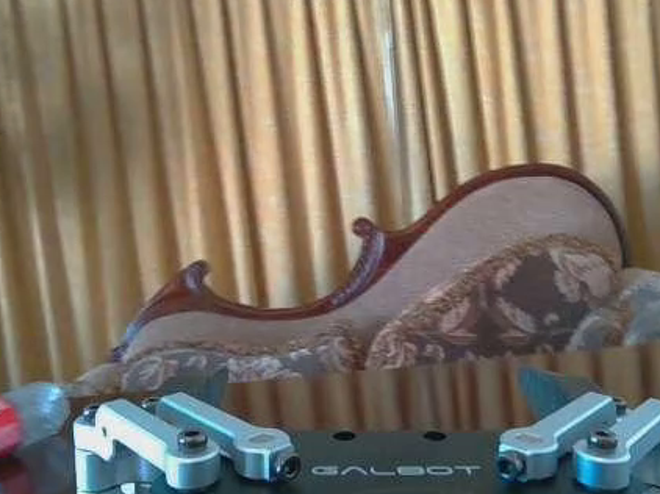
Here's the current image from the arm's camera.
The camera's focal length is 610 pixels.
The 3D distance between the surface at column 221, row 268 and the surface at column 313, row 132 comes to 0.688 m.
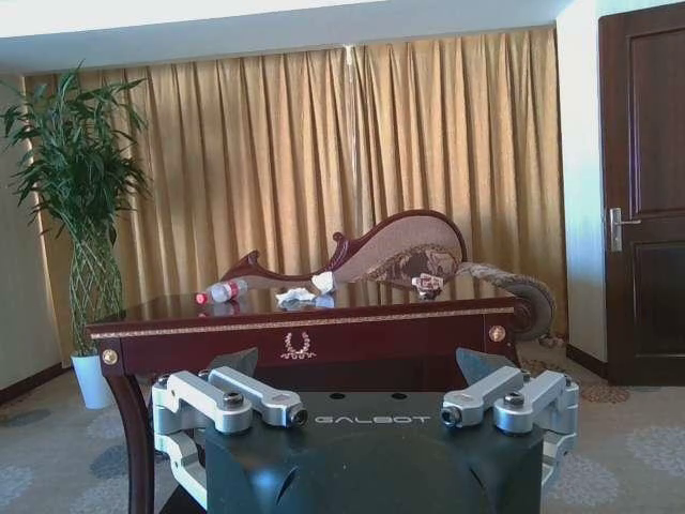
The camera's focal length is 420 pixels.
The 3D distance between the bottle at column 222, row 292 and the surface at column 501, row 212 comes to 2.600 m.
